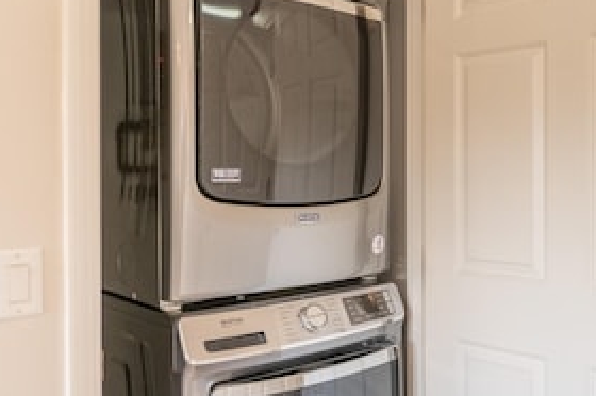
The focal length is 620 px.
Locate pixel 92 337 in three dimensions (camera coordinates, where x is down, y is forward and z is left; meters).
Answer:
(0.26, 1.27, 0.36)

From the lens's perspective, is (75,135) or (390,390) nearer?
(75,135)

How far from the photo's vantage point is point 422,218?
1776 mm

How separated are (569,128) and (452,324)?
2.12 ft

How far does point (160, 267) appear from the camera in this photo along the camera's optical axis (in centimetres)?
148

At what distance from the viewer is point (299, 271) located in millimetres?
1609

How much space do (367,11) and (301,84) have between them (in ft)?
1.04

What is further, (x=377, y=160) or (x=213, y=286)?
(x=377, y=160)

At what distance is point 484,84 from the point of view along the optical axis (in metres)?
1.56

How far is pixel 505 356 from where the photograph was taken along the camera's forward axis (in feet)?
5.01

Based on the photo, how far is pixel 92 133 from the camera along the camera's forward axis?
126 cm

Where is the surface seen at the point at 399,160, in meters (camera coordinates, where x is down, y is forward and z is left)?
(-0.12, 1.90, -0.32)

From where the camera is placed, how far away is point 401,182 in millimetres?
1915

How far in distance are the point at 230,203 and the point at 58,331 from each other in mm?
430

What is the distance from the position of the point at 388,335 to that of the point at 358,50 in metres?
0.82

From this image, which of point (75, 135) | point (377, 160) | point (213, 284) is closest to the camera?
point (75, 135)

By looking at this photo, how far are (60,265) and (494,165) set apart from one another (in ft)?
3.23

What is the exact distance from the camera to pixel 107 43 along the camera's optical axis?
174cm

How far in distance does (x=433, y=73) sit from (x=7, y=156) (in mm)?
1043

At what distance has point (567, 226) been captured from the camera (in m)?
1.36

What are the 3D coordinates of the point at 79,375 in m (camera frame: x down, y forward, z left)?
(0.32, 1.26, 0.38)

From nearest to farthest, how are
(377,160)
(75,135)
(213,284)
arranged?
(75,135)
(213,284)
(377,160)

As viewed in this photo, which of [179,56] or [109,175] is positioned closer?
[179,56]
